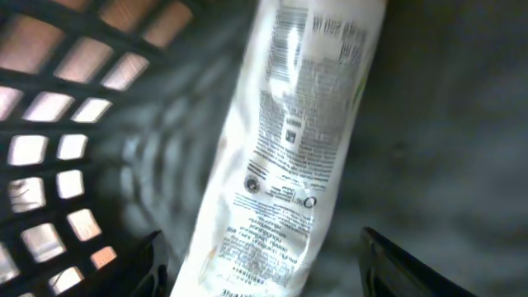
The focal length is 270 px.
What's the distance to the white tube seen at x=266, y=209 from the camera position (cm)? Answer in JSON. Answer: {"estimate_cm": 11.9}
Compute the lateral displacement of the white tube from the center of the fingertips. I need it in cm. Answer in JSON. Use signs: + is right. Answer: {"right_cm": 0.2}
